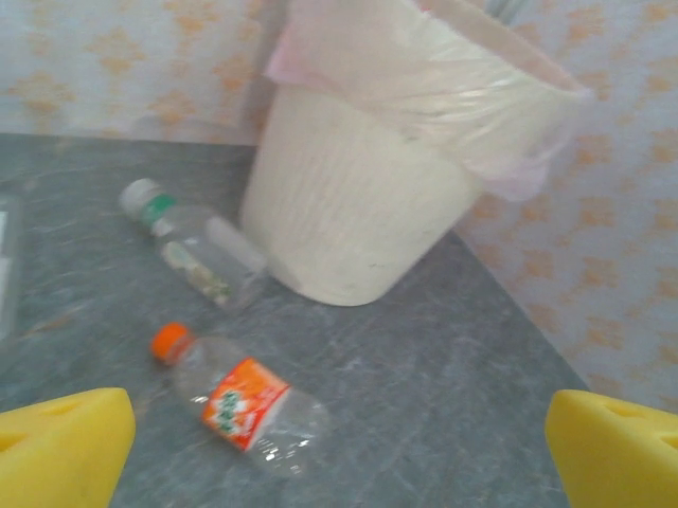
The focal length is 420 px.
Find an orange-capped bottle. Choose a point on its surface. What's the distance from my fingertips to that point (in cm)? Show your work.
Where the fingertips would meet: pixel (339, 409), depth ≈ 9.4 cm
Orange-capped bottle: pixel (273, 422), depth ≈ 30.0 cm
Ahead = object depth − fingertip depth = 30.0 − 9.4 = 20.6 cm
Right of the fingertips ≈ -4.5 cm
Down from the fingertips ≈ 8.7 cm
Total distance = √(ahead² + right² + down²) = √(20.6² + (-4.5)² + 8.7²) = 22.8 cm
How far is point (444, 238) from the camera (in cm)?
69.8
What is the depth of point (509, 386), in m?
0.514
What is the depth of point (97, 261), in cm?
38.4
